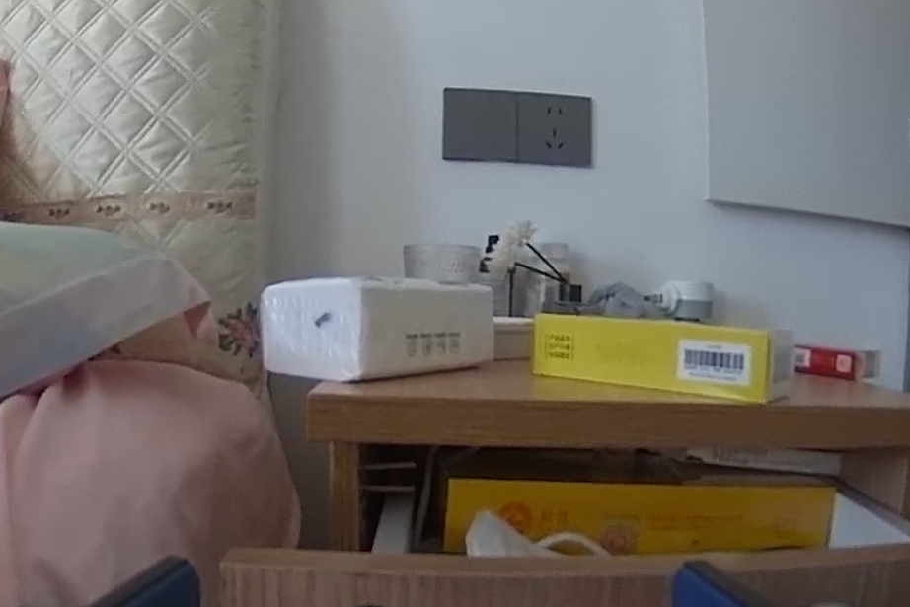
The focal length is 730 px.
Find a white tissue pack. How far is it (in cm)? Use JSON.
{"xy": [327, 329], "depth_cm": 41.9}
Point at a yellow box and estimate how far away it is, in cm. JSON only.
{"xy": [705, 511], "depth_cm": 44.1}
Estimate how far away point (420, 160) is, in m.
0.793
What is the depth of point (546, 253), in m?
0.763
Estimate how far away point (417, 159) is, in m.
0.792
